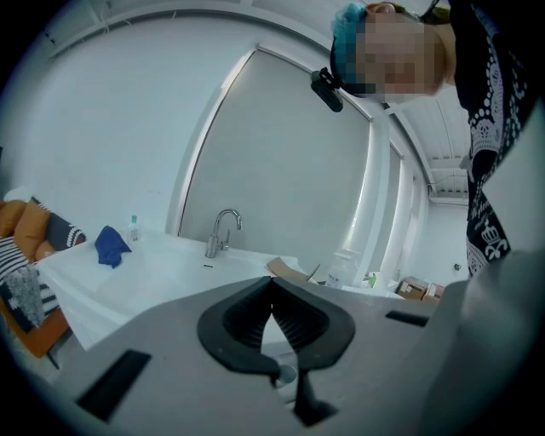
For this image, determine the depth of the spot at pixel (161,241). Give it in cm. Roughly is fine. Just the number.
52

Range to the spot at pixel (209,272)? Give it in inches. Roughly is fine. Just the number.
20

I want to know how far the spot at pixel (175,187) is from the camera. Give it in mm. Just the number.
580

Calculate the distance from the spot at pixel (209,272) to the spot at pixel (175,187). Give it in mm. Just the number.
462

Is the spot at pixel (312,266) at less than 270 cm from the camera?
Yes.

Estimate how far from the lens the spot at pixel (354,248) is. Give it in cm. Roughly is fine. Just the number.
121

